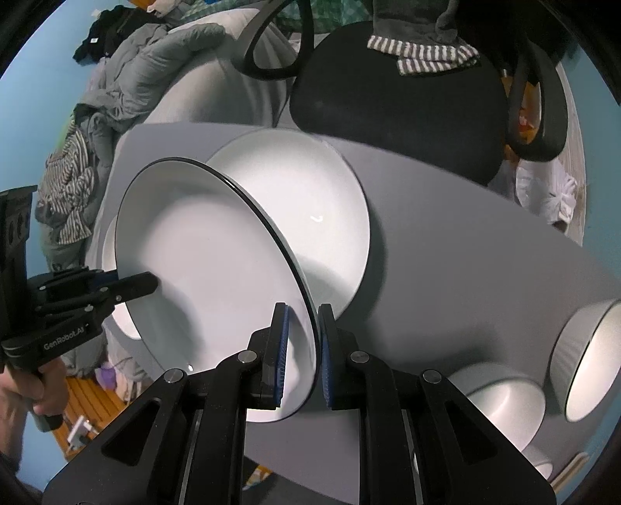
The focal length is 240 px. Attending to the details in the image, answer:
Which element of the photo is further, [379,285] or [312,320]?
[379,285]

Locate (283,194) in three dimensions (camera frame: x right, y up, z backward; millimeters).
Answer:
(-14, 46, -187)

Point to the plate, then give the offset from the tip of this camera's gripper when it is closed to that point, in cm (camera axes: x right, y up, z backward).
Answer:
[202,251], offset (-6.6, 3.7, -2.0)

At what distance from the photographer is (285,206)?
18.8cm

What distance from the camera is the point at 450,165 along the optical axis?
344 millimetres

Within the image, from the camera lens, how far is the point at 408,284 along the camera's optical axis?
16.7 cm

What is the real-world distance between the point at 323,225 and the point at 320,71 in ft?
1.50

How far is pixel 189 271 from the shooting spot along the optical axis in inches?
6.20

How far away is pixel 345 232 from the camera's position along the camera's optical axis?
0.512 ft

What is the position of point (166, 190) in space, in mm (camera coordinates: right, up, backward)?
(-87, 40, -135)

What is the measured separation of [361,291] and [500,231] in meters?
0.12

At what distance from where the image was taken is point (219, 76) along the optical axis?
2.087 feet

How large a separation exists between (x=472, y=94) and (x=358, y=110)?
252mm

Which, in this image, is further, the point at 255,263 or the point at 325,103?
the point at 325,103

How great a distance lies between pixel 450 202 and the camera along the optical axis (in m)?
0.15

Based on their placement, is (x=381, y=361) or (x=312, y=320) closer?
(x=381, y=361)

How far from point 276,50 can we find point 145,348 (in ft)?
3.69

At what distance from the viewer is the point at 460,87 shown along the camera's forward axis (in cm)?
31.5
